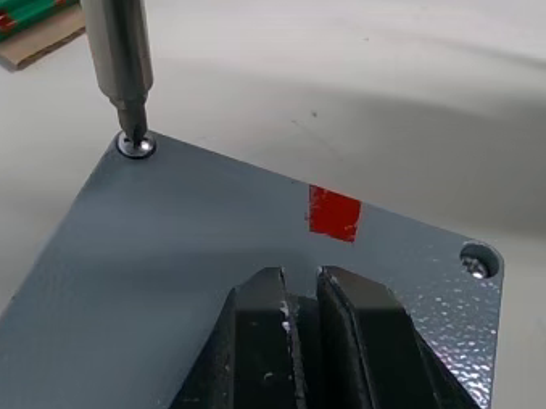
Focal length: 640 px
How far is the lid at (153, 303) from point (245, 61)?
5 inches.

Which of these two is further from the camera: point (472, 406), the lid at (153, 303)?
The lid at (153, 303).

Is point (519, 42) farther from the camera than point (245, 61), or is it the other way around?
Point (519, 42).

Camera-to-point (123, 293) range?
4 inches.

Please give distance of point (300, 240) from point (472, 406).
2 inches.

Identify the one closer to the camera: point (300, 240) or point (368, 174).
Point (300, 240).

